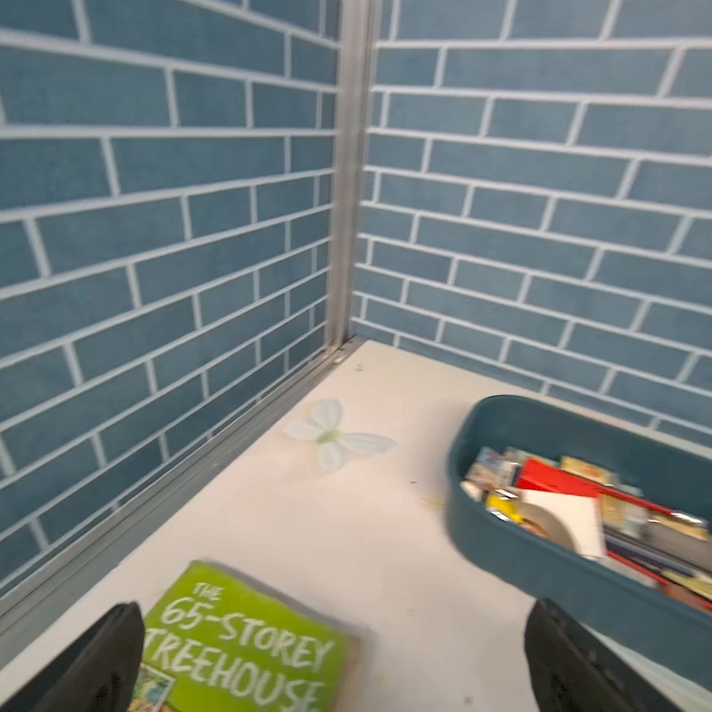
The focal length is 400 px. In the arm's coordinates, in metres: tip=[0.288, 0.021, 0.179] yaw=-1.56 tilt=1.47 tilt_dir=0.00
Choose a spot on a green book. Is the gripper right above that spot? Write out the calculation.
Green book: at (244, 641)
Spot straight below the gripper: below the picture
Offset right in the picture ≈ -0.037 m
Offset up in the picture ≈ 0.071 m
Picture right, in the arm's axes = (cos(yaw), sin(yaw)) = (cos(-1.56), sin(-1.56)) = (0.011, -1.000)
Picture up, in the arm's axes = (-sin(yaw), cos(yaw)) = (1.000, 0.011)
Move = offset right × picture right + offset up × picture up = -0.037 × (0.011, -1.000) + 0.071 × (1.000, 0.011) = (0.071, 0.038) m
New position = tip + move = (0.288, 0.021) + (0.071, 0.038) = (0.359, 0.059) m
Length of the move = √(0.071² + 0.038²) = 0.081 m
Lined up (within 0.02 m)? 0.081 ≥ 0.02, so no
